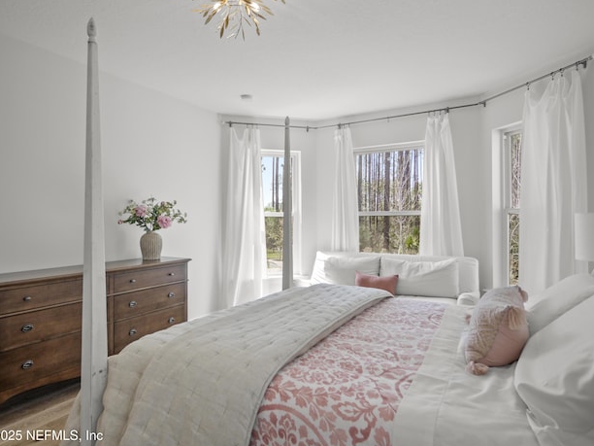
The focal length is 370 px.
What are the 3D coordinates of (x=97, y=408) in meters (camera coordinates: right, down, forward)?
(-0.81, 0.75, 1.50)

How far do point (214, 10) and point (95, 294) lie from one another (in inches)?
67.6

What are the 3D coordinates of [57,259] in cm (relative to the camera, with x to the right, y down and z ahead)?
(-188, 29, 291)

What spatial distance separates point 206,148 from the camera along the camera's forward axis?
440 cm

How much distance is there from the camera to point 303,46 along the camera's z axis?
2.79m

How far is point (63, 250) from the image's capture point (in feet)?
9.67

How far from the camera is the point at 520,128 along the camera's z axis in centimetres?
361

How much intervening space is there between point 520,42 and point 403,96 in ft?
4.28

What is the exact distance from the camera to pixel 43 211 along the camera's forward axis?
9.26 feet

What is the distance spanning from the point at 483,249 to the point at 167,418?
360 cm

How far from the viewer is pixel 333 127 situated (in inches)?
189

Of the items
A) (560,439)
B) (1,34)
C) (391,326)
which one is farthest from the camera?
(1,34)

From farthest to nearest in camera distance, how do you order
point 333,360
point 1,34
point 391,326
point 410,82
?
1. point 410,82
2. point 1,34
3. point 391,326
4. point 333,360

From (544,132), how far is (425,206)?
52.3 inches

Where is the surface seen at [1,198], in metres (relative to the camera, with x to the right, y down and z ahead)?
(-2.06, -0.17, 2.59)

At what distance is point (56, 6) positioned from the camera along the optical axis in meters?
2.24

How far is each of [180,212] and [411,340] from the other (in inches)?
111

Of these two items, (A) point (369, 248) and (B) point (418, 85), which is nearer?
(B) point (418, 85)

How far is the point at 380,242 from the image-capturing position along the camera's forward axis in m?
4.62

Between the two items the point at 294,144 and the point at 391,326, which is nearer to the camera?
the point at 391,326

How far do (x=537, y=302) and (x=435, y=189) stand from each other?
2.47m

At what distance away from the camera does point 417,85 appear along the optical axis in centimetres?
363

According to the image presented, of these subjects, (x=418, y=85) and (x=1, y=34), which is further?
(x=418, y=85)
